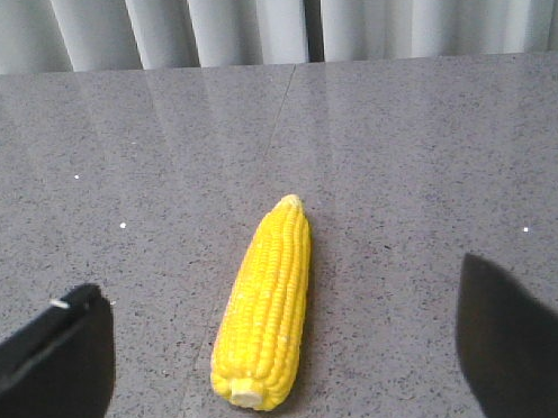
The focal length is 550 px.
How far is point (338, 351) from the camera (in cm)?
35.8
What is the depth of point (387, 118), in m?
0.596
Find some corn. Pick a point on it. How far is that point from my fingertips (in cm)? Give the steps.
Where the fingertips would meet: at (291, 319), depth ~ 11.7 cm
Corn: at (254, 357), depth ~ 30.8 cm
Forward = object depth - fingertip depth = 30.8 - 11.7 = 19.1 cm
Right of the fingertips ~ -1.6 cm
Down from the fingertips ~ 7.4 cm
Distance = sqrt(forward**2 + right**2 + down**2) = sqrt(19.1**2 + (-1.6)**2 + 7.4**2) = 20.5 cm
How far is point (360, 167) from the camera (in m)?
0.525
